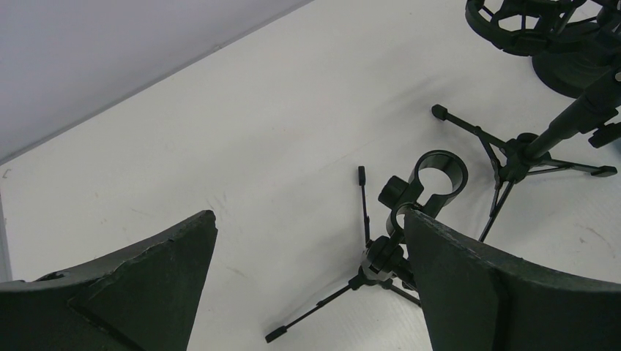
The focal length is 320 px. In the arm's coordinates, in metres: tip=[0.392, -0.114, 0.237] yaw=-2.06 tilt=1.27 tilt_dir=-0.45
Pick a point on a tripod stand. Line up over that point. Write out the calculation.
Tripod stand: pixel (592, 110)
Going straight down, the gripper lands at: (338, 270)
Offset right in the picture ≈ 0.180 m
Offset up in the picture ≈ 0.082 m
Picture right, in the arm's axes = (cos(yaw), sin(yaw)) = (cos(-2.06), sin(-2.06)) = (-0.470, -0.883)
Picture up, in the arm's axes = (-sin(yaw), cos(yaw)) = (0.883, -0.470)
Move = offset right × picture right + offset up × picture up = 0.180 × (-0.470, -0.883) + 0.082 × (0.883, -0.470) = (-0.012, -0.197) m
Target = tip + move = (0.392, -0.114) + (-0.012, -0.197) = (0.380, -0.311) m
Distance to move = √((-0.012)² + (-0.197)²) = 0.197 m
Lined up before the move (within 0.02 m)? 0.197 ≥ 0.02, so no
